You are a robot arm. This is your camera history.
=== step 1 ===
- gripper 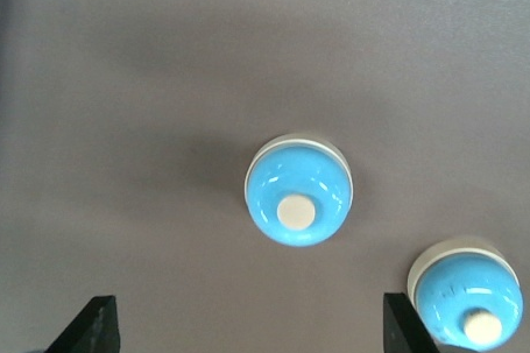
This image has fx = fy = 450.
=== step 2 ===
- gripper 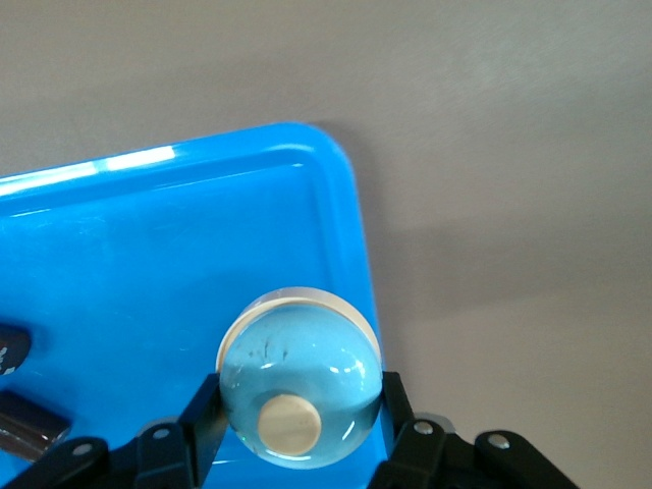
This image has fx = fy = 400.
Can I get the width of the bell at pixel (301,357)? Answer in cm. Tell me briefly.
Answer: Just about 5.4 cm.
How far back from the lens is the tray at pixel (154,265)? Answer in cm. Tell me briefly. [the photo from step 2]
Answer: I'd say 26.8 cm.
